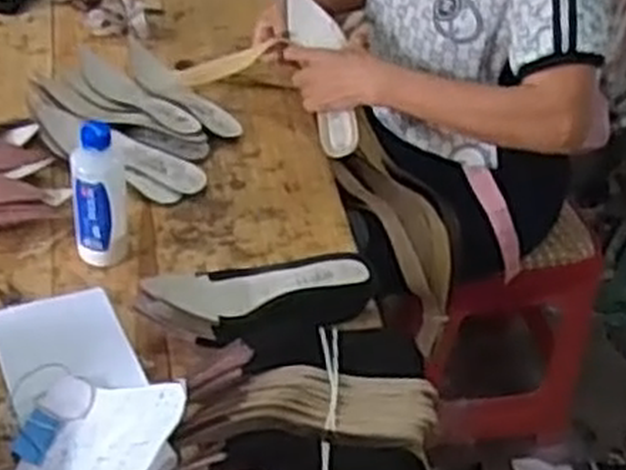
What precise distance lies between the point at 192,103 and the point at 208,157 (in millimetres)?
97

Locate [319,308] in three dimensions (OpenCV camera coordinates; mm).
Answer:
(5, 78, 1000)

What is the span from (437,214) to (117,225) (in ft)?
1.561

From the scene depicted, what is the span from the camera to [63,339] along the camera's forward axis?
0.960 metres

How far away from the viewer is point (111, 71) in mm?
1330

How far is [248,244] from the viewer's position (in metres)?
1.119

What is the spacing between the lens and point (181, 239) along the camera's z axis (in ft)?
3.647

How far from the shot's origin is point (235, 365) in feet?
2.949

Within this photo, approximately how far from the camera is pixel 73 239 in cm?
109.0

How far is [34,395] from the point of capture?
2.951 ft

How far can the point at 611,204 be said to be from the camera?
2.294m

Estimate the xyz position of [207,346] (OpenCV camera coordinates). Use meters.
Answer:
(-0.111, 0.117, 0.977)

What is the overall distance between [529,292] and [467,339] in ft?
1.464

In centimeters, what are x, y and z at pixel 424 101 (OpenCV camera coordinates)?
(13.2, -15.9, 115.0)

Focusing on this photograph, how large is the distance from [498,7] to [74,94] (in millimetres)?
557

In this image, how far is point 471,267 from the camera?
53.70 inches

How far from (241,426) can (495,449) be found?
3.263ft

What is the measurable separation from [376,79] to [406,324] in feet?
1.180
